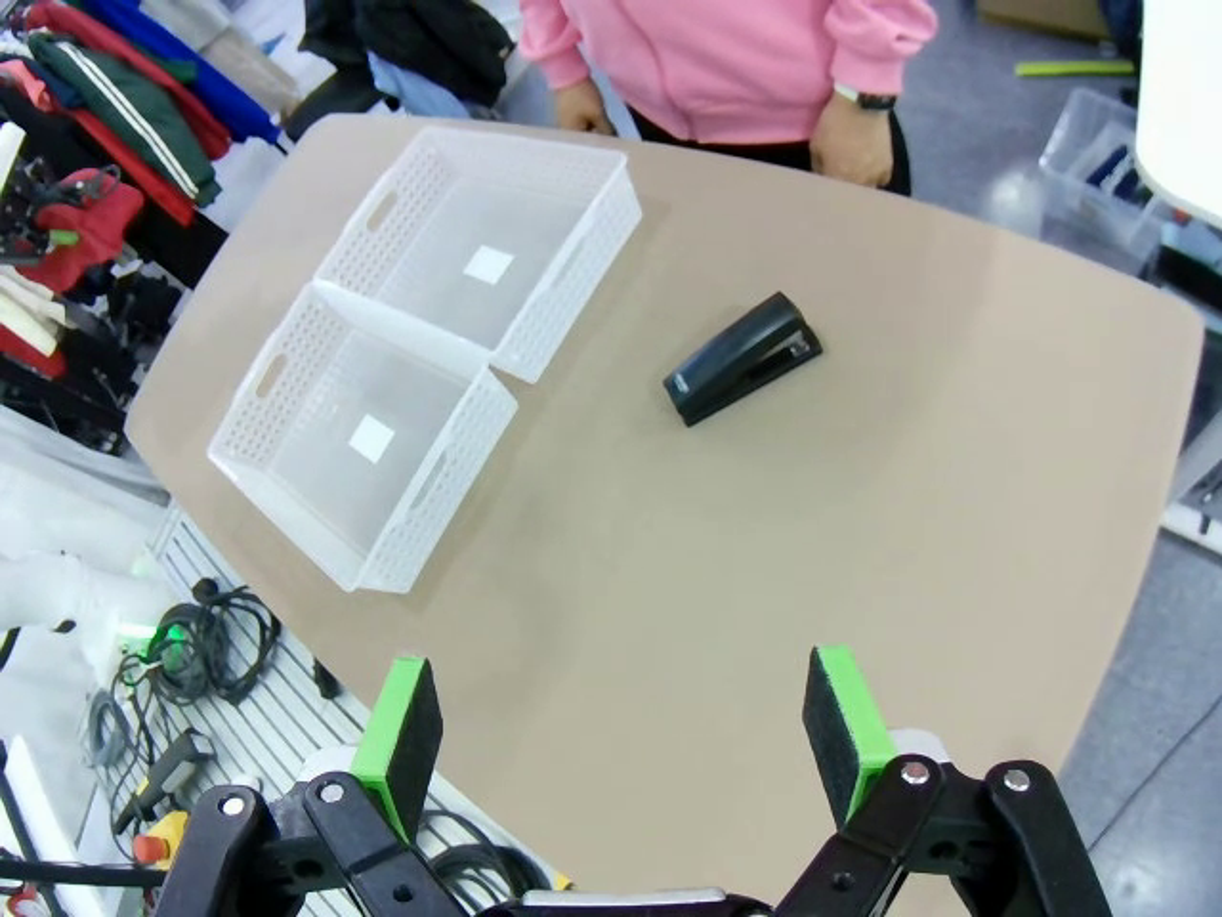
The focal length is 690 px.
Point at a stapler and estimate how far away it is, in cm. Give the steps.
Position in the image: (745, 358)
Edge pixels: (670, 396), (804, 320)
Size in the image = √((804 - 670)² + (396 - 320)²) = 154 px
Real size ≈ 11.1 cm
Distance = focal length · real size / size in the image = 690 · 11.1 / 154 = 49.7 cm
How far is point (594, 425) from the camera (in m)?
0.56
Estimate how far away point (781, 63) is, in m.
0.59
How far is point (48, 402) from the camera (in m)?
1.90
